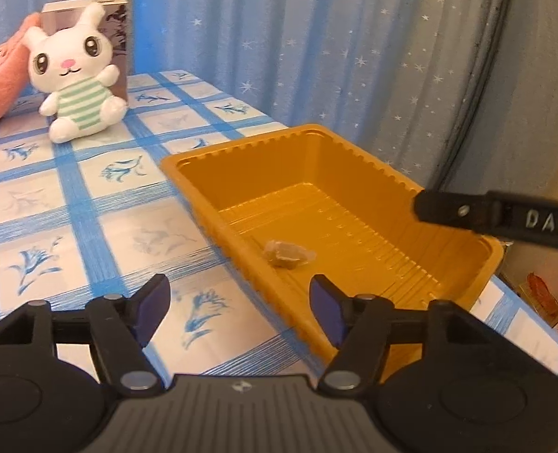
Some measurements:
The point at (466,106) appears at a camera distance of 1067 millimeters.
The depth of the point at (89,98) is 385 millimeters.
The 3D distance between the point at (64,82) and the point at (411,231) comes to 454 millimeters.
From the viewpoint of this photo, the point at (442,178) is 1245 millimeters away.
Measured point to point, the point at (33,117) and the point at (89,98) are 165 millimeters apart.
